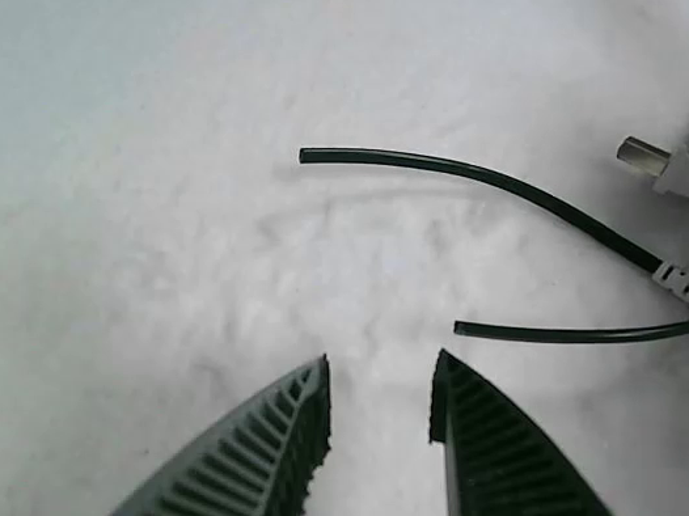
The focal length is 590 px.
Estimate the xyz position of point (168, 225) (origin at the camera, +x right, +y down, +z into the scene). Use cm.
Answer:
(-5.2, -0.9, 17.5)

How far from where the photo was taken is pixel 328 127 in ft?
0.611

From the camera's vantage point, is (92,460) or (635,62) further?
(635,62)

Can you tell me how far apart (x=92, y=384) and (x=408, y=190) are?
0.333 feet

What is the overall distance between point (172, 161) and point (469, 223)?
3.63 inches

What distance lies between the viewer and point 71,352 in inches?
6.35

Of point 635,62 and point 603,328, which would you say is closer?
point 603,328

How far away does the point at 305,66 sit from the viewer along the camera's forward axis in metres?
0.196

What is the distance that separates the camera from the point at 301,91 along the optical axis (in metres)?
0.192

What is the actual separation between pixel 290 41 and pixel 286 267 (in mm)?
82

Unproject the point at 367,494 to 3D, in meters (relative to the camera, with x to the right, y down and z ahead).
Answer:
(0.006, 0.057, 0.144)

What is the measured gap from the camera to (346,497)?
14.4cm

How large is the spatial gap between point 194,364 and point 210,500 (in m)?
0.075

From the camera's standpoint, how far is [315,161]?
181 millimetres

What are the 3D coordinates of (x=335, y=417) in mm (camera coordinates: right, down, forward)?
(-2, 40, 151)

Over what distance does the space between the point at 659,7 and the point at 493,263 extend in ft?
0.363

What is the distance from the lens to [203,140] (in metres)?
0.187

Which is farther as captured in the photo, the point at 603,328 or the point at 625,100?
the point at 625,100

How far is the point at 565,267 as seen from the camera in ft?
0.539

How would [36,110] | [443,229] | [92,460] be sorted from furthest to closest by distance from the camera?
[36,110], [443,229], [92,460]

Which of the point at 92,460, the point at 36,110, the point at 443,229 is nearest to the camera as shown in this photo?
the point at 92,460

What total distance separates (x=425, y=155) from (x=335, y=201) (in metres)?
0.031

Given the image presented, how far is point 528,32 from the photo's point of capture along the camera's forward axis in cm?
19.6
